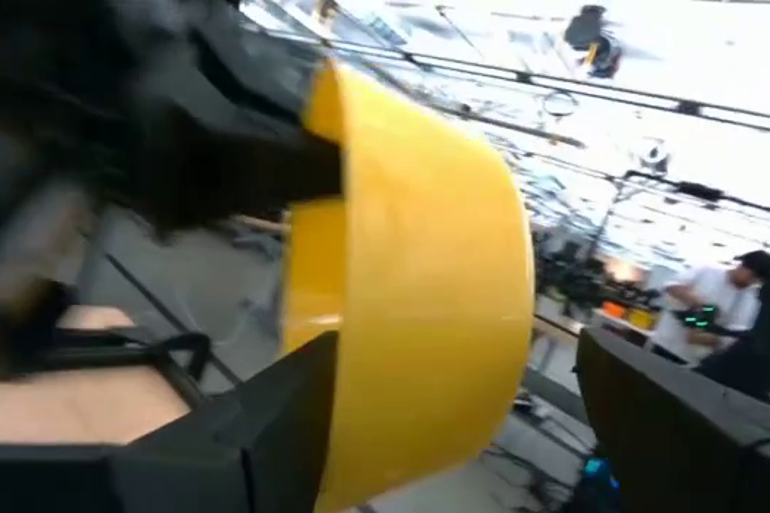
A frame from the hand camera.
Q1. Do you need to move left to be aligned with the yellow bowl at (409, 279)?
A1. Yep

